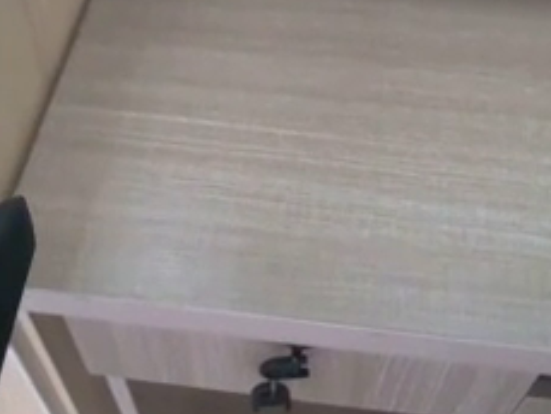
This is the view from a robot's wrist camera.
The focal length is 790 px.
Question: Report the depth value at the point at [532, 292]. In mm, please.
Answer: 424 mm

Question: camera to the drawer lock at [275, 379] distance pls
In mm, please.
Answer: 449 mm

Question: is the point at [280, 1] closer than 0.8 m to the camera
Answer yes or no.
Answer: yes

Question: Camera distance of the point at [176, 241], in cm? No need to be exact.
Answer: 43 cm

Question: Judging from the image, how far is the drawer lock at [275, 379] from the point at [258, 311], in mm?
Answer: 62 mm

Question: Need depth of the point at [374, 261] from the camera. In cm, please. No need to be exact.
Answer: 43 cm

